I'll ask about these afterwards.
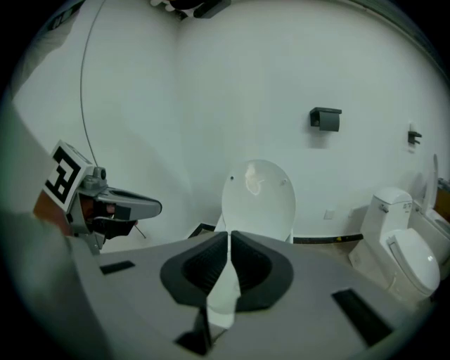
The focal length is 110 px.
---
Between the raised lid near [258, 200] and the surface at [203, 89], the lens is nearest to the raised lid near [258, 200].
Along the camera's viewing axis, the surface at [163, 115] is 25.9 inches out.
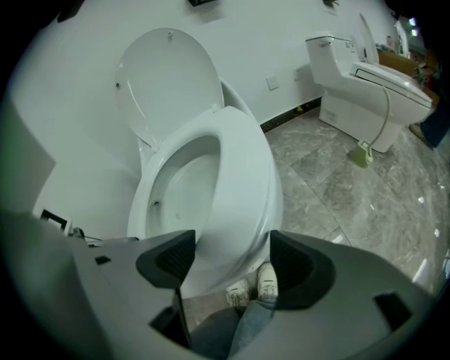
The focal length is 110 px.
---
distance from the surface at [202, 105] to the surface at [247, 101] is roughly 18.7 inches
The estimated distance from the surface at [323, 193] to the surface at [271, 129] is 25.0 inches.
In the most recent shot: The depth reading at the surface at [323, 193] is 15.7 inches.
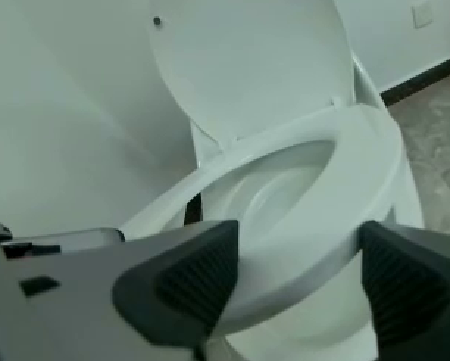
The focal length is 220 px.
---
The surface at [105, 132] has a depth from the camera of 33.9 inches.
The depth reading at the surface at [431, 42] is 18.6 inches.
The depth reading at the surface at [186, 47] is 15.2 inches.
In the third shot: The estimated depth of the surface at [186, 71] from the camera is 16.4 inches.
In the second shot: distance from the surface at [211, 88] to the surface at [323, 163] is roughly 25.2 inches
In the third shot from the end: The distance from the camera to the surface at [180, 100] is 30.5 inches.
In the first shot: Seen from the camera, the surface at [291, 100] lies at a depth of 20.5 inches.
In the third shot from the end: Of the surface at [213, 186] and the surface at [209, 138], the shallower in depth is the surface at [209, 138].
